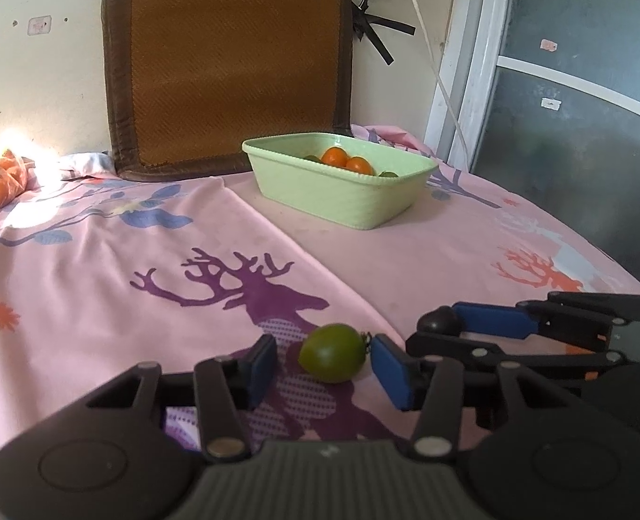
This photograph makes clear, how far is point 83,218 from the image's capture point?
0.262 metres

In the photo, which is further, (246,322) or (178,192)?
(178,192)

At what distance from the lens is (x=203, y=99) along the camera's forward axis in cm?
43.2

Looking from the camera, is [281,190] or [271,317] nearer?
[271,317]

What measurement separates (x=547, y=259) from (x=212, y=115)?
46.8 centimetres

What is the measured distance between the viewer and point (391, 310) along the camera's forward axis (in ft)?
0.702

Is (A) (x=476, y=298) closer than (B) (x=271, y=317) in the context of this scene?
No

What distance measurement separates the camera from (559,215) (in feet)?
1.827

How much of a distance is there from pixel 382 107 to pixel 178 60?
0.402 m

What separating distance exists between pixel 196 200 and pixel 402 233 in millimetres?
198

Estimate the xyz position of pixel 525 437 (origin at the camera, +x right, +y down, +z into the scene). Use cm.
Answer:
(4.1, 3.6, 5.5)

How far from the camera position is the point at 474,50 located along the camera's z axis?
2.000 ft

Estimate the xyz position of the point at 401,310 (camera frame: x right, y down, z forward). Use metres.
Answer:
(0.051, 0.032, 0.216)

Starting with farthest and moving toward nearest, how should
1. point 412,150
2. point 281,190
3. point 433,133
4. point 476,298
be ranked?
1. point 433,133
2. point 412,150
3. point 281,190
4. point 476,298

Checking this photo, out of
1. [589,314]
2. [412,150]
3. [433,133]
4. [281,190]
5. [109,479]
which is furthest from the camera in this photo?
[433,133]

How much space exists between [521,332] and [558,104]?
55.0 cm

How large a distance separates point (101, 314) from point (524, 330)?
242 millimetres

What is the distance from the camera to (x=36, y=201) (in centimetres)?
28.9

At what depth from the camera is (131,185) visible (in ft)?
1.162

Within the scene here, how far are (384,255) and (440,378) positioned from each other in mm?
192

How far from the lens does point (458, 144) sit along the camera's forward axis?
68.4 centimetres

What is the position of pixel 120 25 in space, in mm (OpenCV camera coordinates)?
(-256, -297, 316)

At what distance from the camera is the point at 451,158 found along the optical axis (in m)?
0.709
